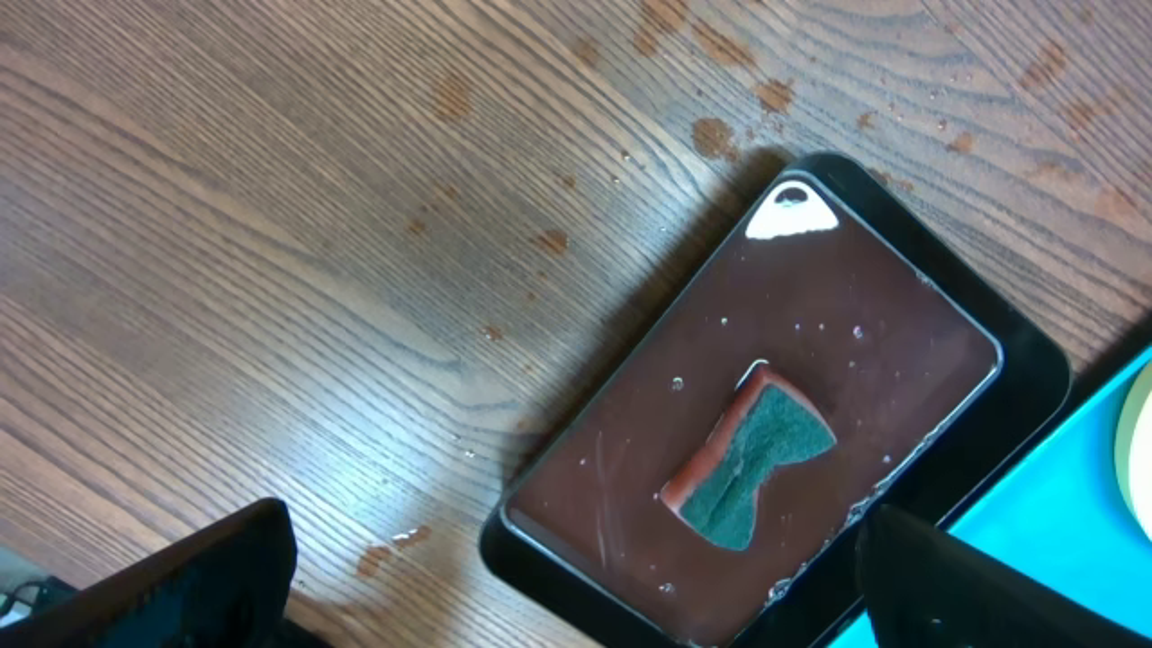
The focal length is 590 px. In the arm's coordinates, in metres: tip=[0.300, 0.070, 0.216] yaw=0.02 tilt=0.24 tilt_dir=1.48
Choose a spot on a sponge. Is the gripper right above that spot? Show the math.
Sponge: at (769, 432)
Spot straight below the gripper: (566, 297)
Gap right in the picture ≈ 0.107 m
Gap up in the picture ≈ -0.067 m
Picture right, in the arm's axes = (cos(yaw), sin(yaw)) = (cos(0.02), sin(0.02)) = (1.000, 0.020)
Picture up, in the arm's axes = (-sin(yaw), cos(yaw)) = (-0.020, 1.000)
Move = gap right × picture right + gap up × picture up = 0.107 × (1.000, 0.020) + (-0.067) × (-0.020, 1.000) = (0.108, -0.065) m
New position = tip + move = (0.300, 0.070) + (0.108, -0.065) = (0.408, 0.005) m
Distance to move = √(0.108² + (-0.065)²) = 0.126 m
Lined up (within 0.02 m)? 0.126 ≥ 0.02, so no
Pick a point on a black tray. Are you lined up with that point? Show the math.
Black tray: at (1010, 411)
Spot straight below the gripper: (566, 297)
Gap right in the picture ≈ 0.235 m
Gap up in the picture ≈ -0.056 m
Picture right, in the arm's axes = (cos(yaw), sin(yaw)) = (cos(0.02), sin(0.02)) = (1.000, 0.020)
Picture up, in the arm's axes = (-sin(yaw), cos(yaw)) = (-0.020, 1.000)
Move = gap right × picture right + gap up × picture up = 0.235 × (1.000, 0.020) + (-0.056) × (-0.020, 1.000) = (0.236, -0.051) m
New position = tip + move = (0.300, 0.070) + (0.236, -0.051) = (0.536, 0.019) m
Distance to move = √(0.236² + (-0.051)²) = 0.241 m
Lined up (within 0.02 m)? 0.241 ≥ 0.02, so no
